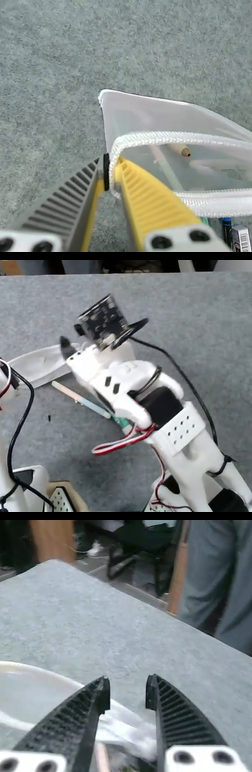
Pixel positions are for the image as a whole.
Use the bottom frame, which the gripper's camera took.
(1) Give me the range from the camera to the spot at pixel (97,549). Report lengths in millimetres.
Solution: ~2282 mm.
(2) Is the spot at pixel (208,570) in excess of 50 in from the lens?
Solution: Nope.
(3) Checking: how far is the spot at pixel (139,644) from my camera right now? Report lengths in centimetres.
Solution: ~46.0 cm.
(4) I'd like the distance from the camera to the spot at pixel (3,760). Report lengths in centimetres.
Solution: ~7.2 cm.
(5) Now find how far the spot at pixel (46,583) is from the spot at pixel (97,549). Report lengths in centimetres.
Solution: ~186.6 cm.
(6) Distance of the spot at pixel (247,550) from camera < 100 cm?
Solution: Yep.
